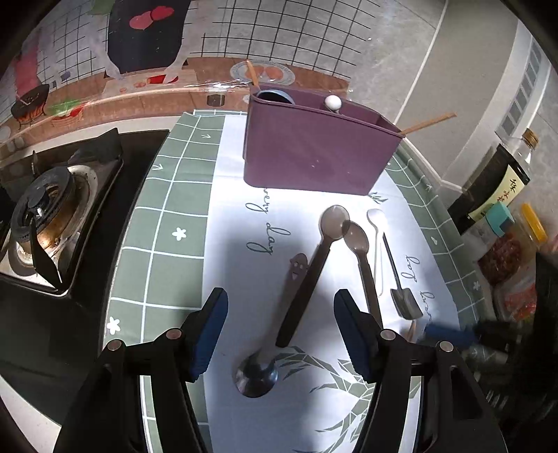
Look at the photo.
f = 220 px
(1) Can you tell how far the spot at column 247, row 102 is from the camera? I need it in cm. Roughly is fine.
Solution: 34cm.
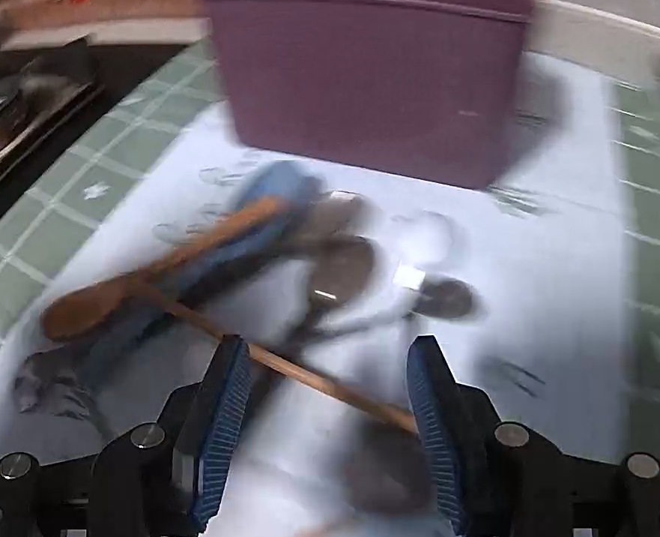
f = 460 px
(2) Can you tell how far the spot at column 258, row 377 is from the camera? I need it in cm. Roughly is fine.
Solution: 19cm.
